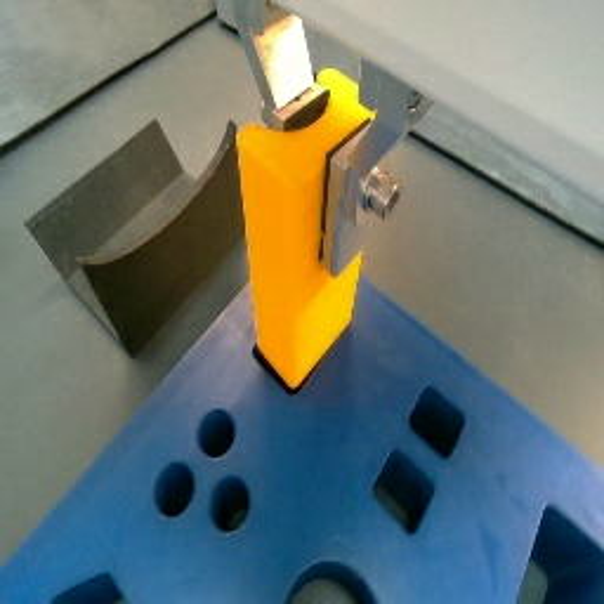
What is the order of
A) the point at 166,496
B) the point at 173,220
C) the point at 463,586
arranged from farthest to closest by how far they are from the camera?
the point at 173,220 → the point at 166,496 → the point at 463,586

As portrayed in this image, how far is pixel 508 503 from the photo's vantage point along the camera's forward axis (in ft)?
0.547

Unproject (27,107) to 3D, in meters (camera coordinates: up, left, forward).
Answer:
(0.145, 0.263, 0.359)

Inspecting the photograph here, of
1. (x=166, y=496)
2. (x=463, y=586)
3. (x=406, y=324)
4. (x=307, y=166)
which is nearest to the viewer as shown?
(x=307, y=166)

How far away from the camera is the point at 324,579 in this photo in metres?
0.184

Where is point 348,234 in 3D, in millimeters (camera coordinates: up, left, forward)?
(19, -19, 133)

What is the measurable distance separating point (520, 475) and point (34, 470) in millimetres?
268

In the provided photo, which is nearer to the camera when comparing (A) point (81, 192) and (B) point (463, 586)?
(B) point (463, 586)

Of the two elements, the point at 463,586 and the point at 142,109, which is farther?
the point at 142,109

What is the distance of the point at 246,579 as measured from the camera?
15.3 centimetres

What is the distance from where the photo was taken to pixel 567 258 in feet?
0.971

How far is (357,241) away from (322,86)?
0.045m

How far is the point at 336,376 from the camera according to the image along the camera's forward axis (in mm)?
195

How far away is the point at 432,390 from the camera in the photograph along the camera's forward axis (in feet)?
0.634

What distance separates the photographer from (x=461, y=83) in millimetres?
67

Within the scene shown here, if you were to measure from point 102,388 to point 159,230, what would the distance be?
3.53 inches

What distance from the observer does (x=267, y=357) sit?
19.2 cm

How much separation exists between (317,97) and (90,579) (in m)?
0.170

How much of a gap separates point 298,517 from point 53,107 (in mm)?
392

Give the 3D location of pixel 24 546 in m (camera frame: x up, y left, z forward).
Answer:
(-0.078, 0.117, 0.158)

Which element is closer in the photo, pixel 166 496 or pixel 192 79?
pixel 166 496

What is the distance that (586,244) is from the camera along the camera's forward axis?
30.3cm

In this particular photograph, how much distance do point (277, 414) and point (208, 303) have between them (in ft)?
0.373
